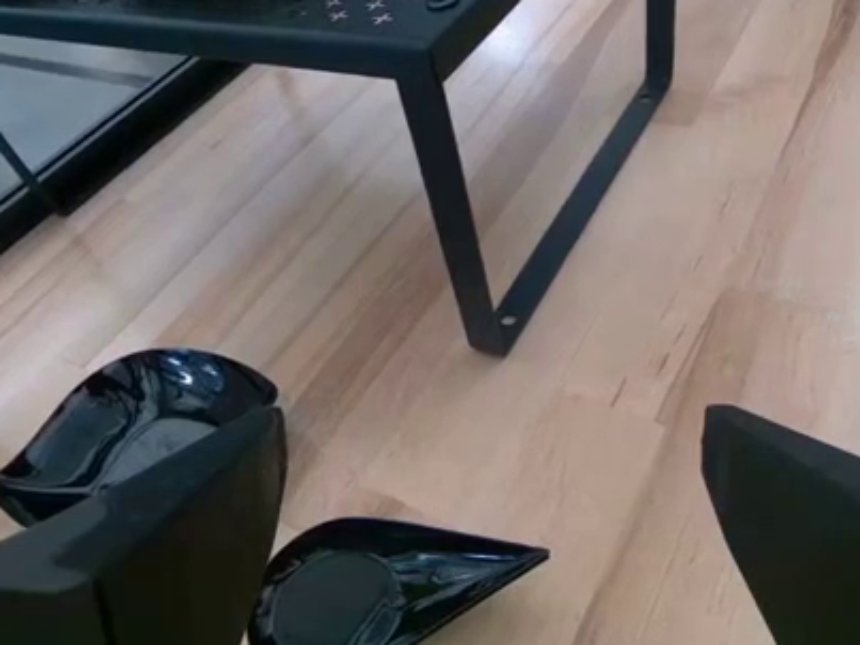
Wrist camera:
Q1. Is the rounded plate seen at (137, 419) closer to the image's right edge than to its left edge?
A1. no

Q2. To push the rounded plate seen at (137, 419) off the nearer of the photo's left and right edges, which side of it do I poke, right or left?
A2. right

